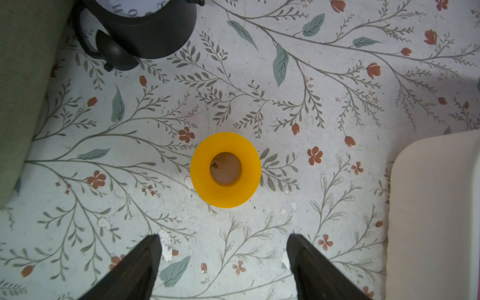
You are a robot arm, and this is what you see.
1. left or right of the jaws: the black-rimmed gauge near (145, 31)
left
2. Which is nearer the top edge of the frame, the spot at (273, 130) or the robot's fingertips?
the spot at (273, 130)
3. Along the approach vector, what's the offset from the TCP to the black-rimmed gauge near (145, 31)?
3.6 inches
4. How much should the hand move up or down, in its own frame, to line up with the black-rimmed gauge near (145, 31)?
4.1 inches up
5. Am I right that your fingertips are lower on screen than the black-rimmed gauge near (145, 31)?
yes
